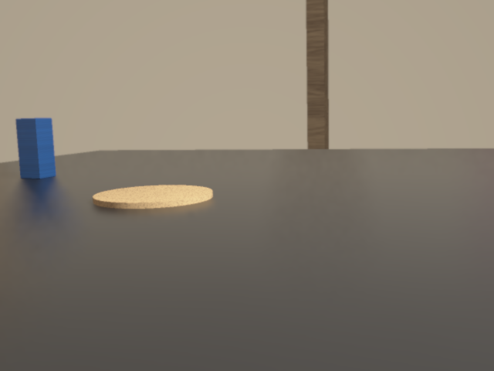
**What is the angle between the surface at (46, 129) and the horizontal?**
90°.

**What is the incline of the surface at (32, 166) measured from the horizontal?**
90°.

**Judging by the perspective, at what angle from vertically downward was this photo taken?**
82°.

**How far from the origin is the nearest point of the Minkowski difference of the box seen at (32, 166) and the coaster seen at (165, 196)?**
16cm.

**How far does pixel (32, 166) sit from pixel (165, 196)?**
24cm.

